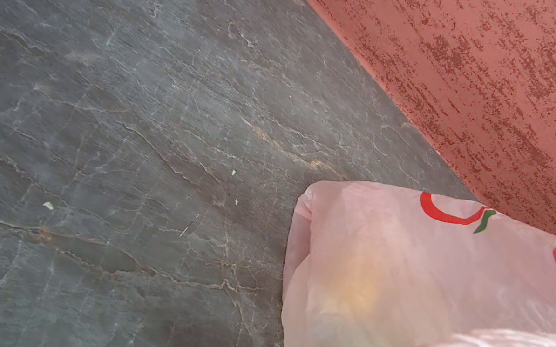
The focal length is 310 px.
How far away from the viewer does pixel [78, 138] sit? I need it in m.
0.254
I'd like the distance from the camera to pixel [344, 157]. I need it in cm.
42.7
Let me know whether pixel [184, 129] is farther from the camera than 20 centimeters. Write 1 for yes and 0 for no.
1
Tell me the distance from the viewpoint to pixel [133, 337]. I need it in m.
0.211
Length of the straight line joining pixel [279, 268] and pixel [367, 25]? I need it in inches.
17.8
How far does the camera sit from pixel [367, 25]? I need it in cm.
56.5
